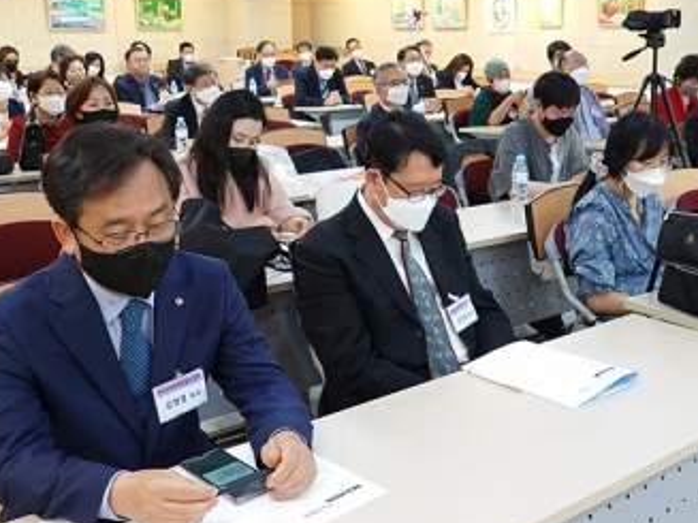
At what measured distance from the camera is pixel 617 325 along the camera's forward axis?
7.53 ft

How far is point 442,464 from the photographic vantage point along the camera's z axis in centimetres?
156

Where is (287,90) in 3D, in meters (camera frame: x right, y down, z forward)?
(-0.80, -2.25, 10.92)

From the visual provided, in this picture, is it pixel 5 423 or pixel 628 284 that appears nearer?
pixel 5 423

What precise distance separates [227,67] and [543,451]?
13.8 meters

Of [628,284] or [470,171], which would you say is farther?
[470,171]

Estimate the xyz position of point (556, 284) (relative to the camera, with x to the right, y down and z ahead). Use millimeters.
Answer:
(913, 104, 3580)

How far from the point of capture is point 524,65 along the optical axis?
12.6m

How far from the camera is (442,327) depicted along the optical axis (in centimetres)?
235

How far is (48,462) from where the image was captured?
1458 mm

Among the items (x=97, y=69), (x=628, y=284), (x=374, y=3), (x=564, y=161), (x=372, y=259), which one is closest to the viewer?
(x=372, y=259)

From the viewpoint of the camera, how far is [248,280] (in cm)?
277

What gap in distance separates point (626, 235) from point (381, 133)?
1.08 m

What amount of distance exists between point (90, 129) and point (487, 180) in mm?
3167

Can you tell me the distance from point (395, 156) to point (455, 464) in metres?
0.96

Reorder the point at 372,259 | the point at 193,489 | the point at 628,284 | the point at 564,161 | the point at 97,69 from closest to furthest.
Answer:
the point at 193,489, the point at 372,259, the point at 628,284, the point at 564,161, the point at 97,69

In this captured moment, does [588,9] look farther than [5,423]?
Yes

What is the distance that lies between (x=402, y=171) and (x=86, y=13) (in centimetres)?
1431

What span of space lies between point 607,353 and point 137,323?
3.85ft

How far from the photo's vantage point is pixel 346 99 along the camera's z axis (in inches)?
391

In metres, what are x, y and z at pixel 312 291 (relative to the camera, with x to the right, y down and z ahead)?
(-0.10, 0.08, 2.28)

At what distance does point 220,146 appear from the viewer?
3486 millimetres

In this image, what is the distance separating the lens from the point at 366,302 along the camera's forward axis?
2.27m
